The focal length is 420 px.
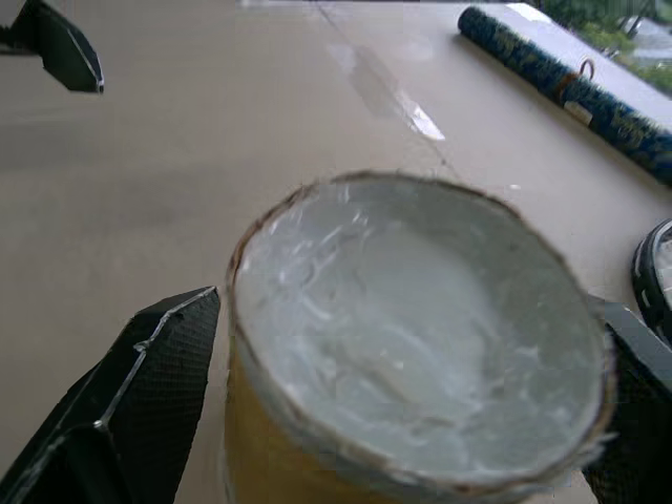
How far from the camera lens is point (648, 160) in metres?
0.353

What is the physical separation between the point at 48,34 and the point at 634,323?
254 mm

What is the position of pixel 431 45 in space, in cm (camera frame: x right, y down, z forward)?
(10.9, -22.4, 44.6)

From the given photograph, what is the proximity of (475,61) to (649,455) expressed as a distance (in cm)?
46.2

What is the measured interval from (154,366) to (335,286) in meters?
0.032

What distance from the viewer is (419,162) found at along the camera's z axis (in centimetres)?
30.6

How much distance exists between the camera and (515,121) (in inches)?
14.90

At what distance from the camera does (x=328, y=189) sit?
0.250 feet

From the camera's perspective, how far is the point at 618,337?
68 mm

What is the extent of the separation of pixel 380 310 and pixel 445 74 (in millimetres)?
406

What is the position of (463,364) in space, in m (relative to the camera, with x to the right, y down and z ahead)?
(0.021, 0.018, 0.066)

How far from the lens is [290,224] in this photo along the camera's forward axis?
0.071 meters

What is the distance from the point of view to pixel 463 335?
68 mm

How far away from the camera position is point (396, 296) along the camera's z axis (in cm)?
7.0

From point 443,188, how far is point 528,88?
16.86 inches

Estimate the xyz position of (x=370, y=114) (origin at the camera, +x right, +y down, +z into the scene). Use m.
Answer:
(0.032, -0.111, 0.335)

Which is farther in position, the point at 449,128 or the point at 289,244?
the point at 449,128

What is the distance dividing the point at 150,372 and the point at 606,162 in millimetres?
412

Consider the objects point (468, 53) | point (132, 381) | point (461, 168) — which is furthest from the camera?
point (468, 53)

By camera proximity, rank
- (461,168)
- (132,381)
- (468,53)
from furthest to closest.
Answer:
(468,53)
(461,168)
(132,381)

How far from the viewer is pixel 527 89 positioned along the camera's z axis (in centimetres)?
42.5

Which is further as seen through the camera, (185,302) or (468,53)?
(468,53)
